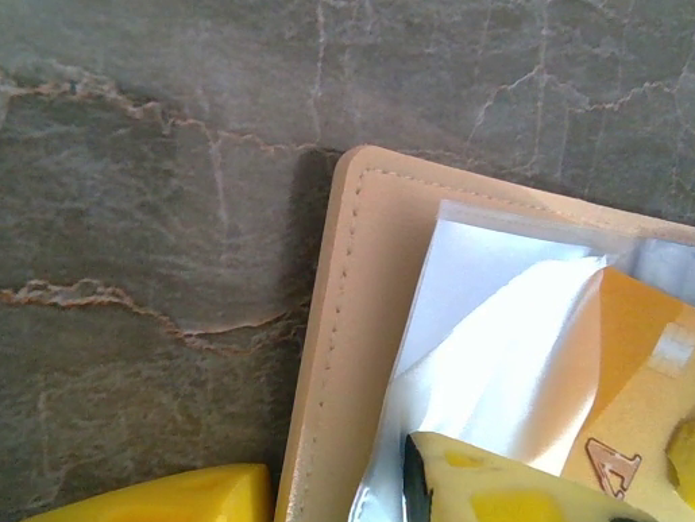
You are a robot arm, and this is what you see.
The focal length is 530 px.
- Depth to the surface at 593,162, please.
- 0.112 meters
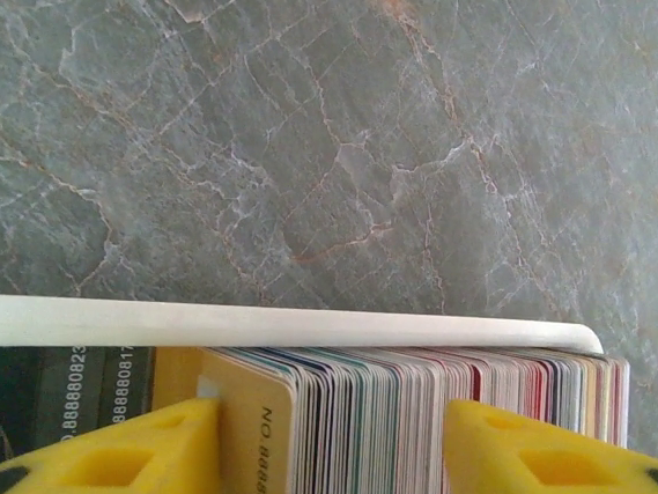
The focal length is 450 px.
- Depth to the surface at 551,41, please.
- 0.214 meters
